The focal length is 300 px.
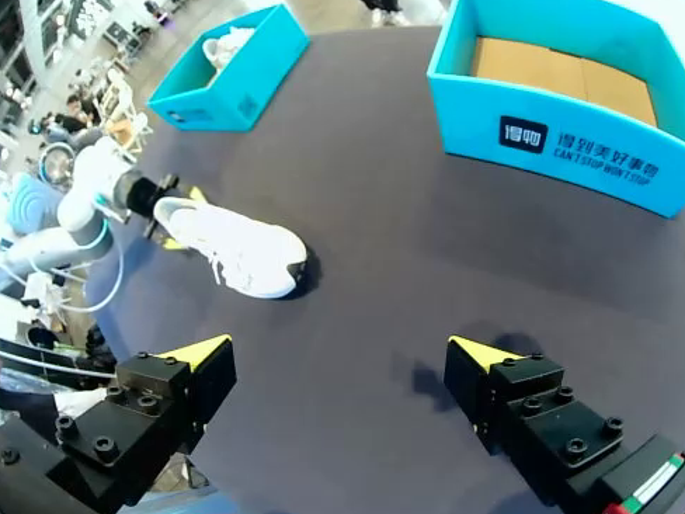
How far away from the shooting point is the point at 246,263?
36.9cm

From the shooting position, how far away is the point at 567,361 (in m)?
0.245

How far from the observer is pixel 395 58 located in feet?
1.531

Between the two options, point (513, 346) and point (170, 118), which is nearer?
point (513, 346)

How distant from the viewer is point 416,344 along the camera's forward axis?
32.6 centimetres

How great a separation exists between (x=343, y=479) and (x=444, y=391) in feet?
0.585

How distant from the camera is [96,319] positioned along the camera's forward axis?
67.5 cm

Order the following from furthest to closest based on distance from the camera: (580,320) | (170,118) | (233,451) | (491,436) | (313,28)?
(313,28)
(170,118)
(233,451)
(580,320)
(491,436)

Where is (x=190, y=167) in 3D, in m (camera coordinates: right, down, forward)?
(-0.372, -0.211, 0.627)

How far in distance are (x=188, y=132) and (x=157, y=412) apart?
32.88 inches

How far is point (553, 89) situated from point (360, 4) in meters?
2.525

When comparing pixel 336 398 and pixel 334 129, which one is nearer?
pixel 336 398

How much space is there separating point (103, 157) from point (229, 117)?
1.006 feet

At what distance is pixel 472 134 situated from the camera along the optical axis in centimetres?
31.0

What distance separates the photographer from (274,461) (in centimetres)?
34.7

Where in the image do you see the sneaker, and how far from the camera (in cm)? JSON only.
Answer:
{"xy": [235, 245], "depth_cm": 37.5}

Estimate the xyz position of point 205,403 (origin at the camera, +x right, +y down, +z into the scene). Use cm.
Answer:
(-4.5, 4.9, 8.1)

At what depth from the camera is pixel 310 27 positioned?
6.685 feet
